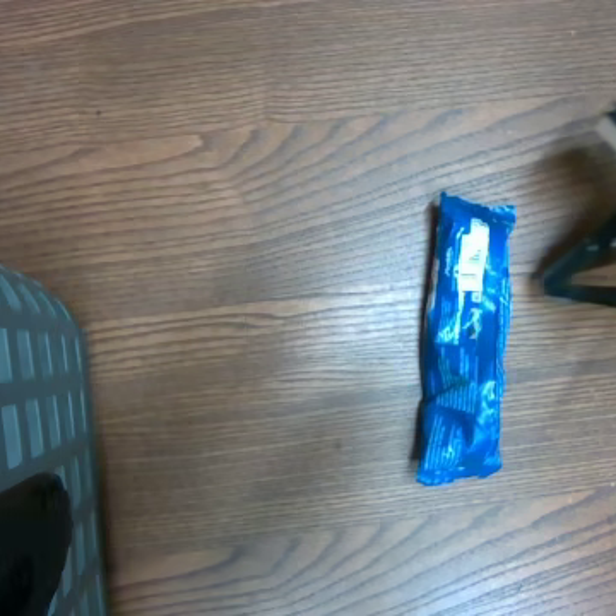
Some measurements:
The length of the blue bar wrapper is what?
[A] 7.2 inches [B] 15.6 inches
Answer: A
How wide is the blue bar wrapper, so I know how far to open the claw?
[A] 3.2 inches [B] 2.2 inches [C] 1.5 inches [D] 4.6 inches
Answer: B
